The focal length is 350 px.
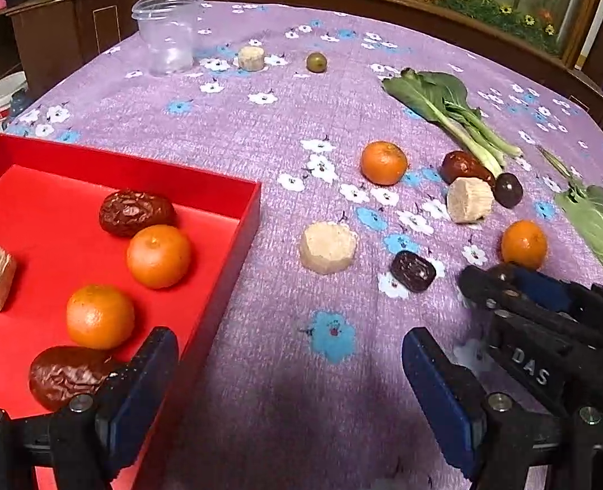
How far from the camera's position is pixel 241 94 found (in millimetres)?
306

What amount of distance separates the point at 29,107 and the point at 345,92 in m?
0.35

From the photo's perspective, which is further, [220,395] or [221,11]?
[221,11]

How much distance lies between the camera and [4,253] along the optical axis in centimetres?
14.2

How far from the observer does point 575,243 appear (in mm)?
236

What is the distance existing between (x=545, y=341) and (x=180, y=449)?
155mm

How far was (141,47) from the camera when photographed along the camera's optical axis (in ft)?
1.18

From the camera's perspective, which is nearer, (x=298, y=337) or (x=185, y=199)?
(x=298, y=337)

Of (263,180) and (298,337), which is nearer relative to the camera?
(298,337)

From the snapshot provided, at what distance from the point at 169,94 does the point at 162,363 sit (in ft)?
0.93

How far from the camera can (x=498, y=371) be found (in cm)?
16.4

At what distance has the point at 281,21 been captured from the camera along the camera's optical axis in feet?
1.53

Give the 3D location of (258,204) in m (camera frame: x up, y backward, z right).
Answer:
(0.022, -0.188, -0.024)

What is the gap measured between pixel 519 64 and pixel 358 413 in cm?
143.4

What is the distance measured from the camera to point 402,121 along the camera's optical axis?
299 mm

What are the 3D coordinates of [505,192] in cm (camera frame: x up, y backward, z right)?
(4.1, -24.2, 16.6)

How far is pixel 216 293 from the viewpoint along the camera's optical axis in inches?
5.70

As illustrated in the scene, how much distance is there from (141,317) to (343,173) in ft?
0.56

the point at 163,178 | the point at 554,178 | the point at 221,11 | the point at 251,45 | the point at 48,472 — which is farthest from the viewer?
the point at 221,11

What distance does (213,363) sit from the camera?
152 mm

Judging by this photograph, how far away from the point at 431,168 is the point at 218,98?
0.665 feet

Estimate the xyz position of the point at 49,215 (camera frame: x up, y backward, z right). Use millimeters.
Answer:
(19, -188, -171)

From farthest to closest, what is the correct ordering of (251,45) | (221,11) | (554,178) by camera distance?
(221,11), (251,45), (554,178)
